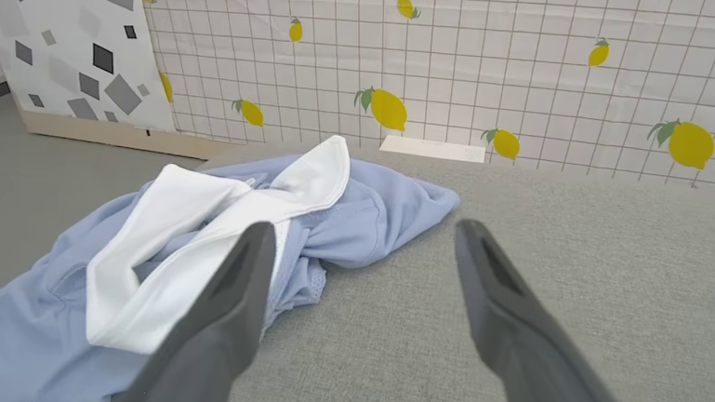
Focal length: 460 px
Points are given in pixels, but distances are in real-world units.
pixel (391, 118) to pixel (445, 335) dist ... 79 cm.
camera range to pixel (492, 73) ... 90 cm.
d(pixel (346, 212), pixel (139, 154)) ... 113 cm.
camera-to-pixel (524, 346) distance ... 8 cm.
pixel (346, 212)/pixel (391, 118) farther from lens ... Pixel (391, 118).
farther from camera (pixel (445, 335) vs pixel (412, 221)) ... Pixel (412, 221).
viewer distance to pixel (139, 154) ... 127 cm.
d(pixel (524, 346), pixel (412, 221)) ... 27 cm.
